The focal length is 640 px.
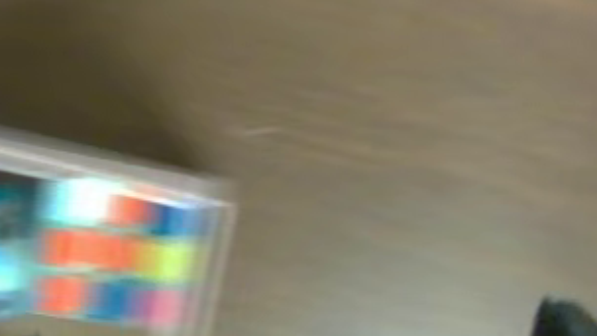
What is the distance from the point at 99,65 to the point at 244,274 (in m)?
0.125

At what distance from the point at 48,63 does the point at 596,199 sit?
11.02 inches

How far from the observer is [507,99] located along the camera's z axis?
0.324m

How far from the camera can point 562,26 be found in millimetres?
325

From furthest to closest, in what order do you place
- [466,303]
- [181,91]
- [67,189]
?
1. [466,303]
2. [181,91]
3. [67,189]

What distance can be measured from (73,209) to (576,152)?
24.3cm

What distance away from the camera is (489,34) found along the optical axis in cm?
32.1

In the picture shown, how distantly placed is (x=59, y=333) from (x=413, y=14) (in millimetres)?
234

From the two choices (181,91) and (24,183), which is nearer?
(24,183)

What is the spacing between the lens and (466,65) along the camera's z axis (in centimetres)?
32.1

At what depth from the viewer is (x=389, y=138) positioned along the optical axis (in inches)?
12.58

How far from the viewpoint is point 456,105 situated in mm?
322

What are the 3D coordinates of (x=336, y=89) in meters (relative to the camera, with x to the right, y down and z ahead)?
(0.018, -0.039, 0.315)

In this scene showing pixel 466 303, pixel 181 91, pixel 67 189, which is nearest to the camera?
pixel 67 189

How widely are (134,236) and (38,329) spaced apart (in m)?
0.097

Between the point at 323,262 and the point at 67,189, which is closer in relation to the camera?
the point at 67,189

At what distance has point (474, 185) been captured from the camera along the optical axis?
32.6 cm

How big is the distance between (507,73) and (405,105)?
0.053 meters

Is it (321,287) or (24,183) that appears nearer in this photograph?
(24,183)

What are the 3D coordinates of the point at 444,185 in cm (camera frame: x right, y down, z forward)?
(7.1, 0.8, 32.4)

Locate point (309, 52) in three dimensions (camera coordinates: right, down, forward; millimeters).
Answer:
(5, -57, 312)

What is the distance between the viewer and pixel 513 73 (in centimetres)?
32.4

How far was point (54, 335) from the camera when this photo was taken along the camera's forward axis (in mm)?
307
